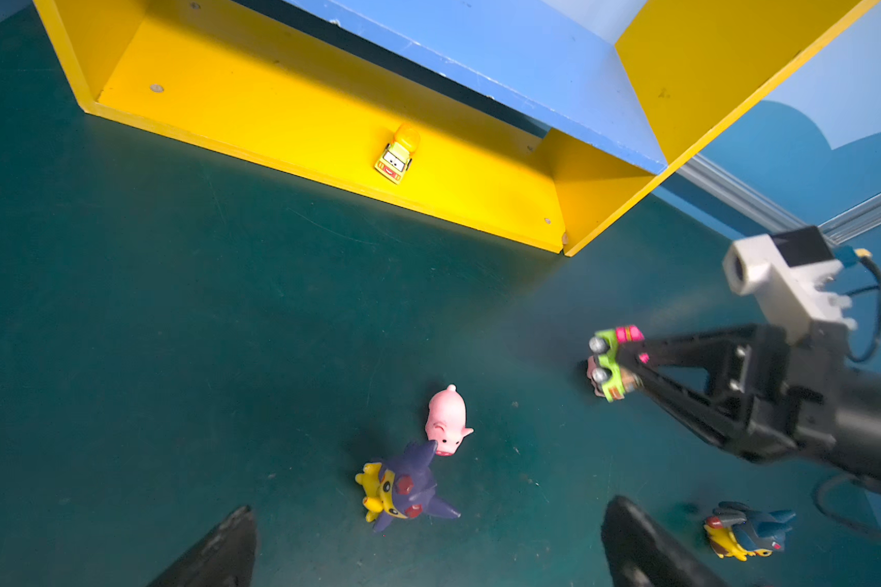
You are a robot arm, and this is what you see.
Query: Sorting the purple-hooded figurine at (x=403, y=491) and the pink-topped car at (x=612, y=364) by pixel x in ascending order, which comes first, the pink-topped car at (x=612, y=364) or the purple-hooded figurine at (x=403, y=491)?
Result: The purple-hooded figurine
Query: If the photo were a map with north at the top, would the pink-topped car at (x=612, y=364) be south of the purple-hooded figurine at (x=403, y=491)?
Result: No
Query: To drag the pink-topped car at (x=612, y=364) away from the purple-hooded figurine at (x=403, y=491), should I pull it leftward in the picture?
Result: No
